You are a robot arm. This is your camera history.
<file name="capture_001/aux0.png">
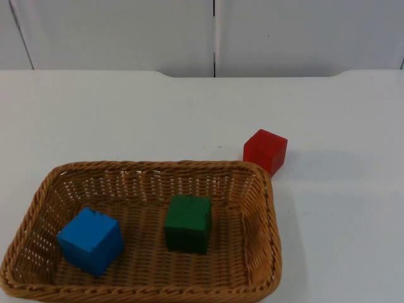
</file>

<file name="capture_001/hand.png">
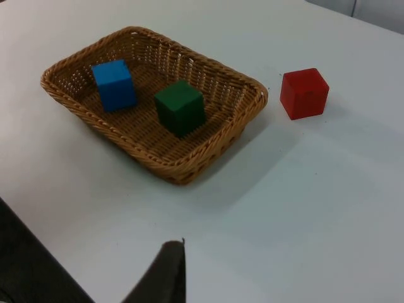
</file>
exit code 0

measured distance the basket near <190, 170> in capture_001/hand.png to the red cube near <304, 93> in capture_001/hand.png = 196 mm
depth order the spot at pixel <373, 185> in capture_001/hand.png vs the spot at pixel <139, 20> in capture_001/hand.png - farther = the spot at pixel <139, 20> in capture_001/hand.png
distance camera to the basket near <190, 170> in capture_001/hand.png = 460 mm
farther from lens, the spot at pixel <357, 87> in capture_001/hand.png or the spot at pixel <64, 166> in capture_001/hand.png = the spot at pixel <357, 87> in capture_001/hand.png
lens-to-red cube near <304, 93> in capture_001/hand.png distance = 524 mm
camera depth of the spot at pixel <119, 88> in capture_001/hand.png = 552 mm
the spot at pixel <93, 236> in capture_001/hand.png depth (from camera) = 447 mm
